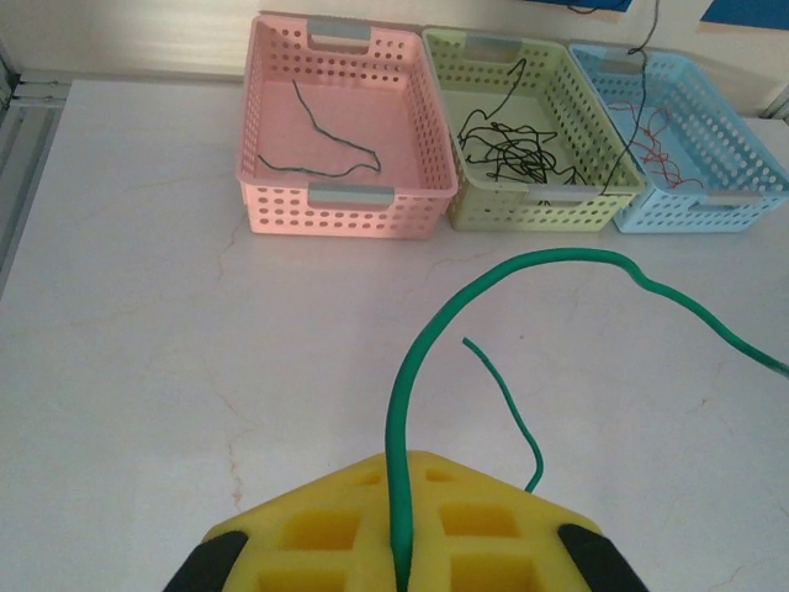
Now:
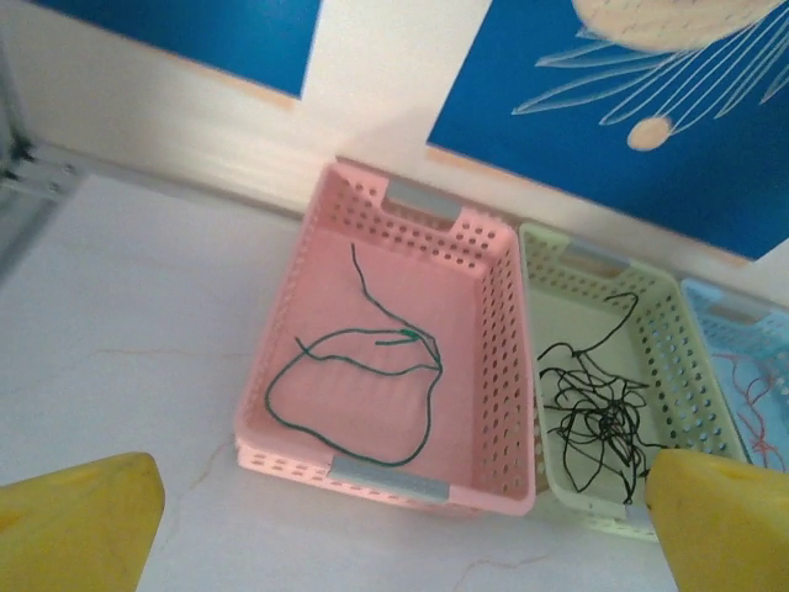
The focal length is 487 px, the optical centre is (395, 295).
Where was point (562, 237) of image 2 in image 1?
[460, 33]
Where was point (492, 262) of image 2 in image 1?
[409, 68]
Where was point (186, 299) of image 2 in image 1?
[180, 146]
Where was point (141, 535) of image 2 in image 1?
on the gripper
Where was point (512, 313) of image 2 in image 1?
[427, 92]
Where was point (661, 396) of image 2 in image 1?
[569, 139]
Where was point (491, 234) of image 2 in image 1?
[401, 44]
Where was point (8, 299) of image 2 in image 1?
[53, 169]
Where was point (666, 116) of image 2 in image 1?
out of view
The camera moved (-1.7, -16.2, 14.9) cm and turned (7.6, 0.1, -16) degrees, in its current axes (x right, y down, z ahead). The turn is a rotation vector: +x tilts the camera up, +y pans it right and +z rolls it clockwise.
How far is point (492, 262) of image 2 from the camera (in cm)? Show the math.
Same point in image 1: (409, 68)
Lens distortion: small
Without the rotation = (409, 68) rotated by (-7.6, -0.1, 16) degrees = (458, 153)
Shift in y = 153 − 262 = -109 px
Pixels from centre = 153 − 295 = -142 px
Depth = (focal length × move down − pixels from centre × move ahead) ÷ shift = (487 × (-16.2) − (-142) × 14.9) ÷ (-109) = (-7889.4 − (-2115.8)) ÷ (-109) = -5773.6 ÷ (-109) = 53.0 cm
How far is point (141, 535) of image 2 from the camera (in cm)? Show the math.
Same point in image 1: it moves with the camera, so can't triangulate
Depth ≈ 8.9 cm
